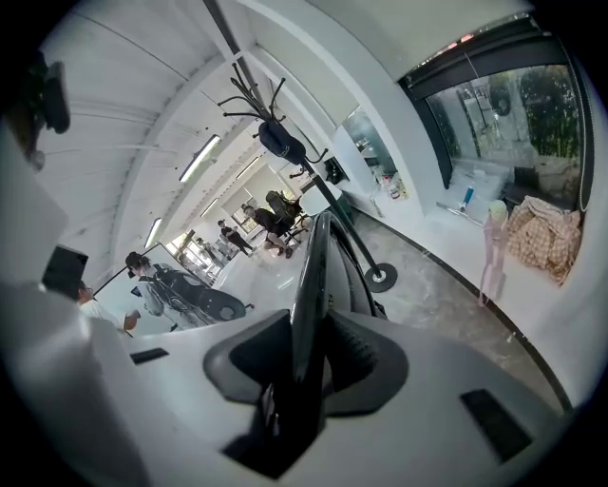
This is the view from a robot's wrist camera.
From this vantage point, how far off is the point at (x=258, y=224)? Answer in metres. About 2.89 metres.
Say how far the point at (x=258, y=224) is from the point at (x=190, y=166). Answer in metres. About 1.78 metres.
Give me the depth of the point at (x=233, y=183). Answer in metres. About 4.10 metres.
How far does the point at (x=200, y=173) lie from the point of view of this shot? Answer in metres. About 2.87 metres.
